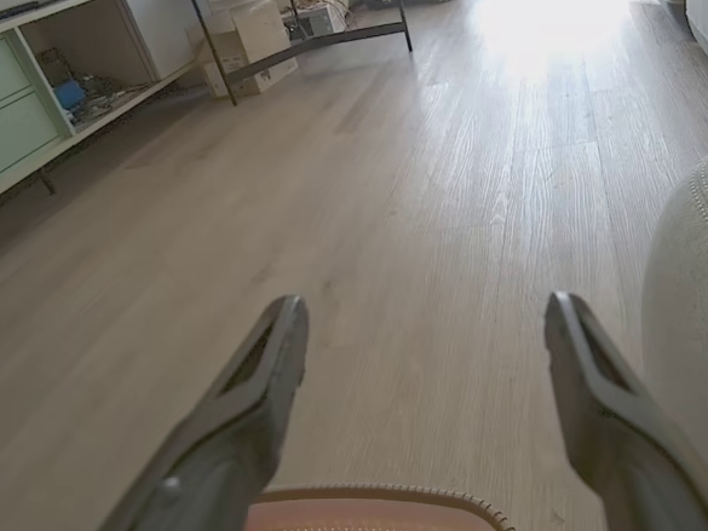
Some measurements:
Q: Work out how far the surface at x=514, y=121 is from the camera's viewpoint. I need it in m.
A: About 1.482 m.
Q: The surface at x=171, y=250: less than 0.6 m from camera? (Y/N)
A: N
